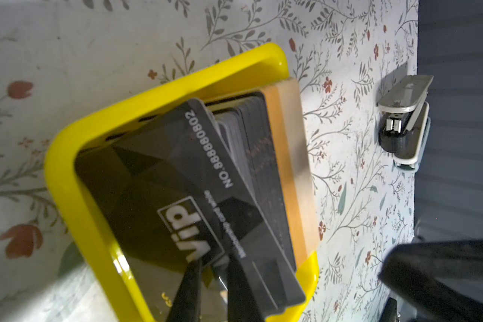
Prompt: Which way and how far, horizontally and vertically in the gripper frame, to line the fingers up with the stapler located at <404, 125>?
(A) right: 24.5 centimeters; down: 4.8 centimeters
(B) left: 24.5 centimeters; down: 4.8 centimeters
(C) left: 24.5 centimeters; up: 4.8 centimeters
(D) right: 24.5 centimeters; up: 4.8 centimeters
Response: (A) right: 24.5 centimeters; down: 4.8 centimeters

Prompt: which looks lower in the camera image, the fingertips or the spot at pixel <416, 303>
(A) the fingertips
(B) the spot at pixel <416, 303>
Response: (B) the spot at pixel <416, 303>

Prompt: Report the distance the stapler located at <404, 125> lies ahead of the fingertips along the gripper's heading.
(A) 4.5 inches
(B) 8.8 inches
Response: (B) 8.8 inches

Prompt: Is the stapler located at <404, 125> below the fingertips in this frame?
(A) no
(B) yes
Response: (A) no

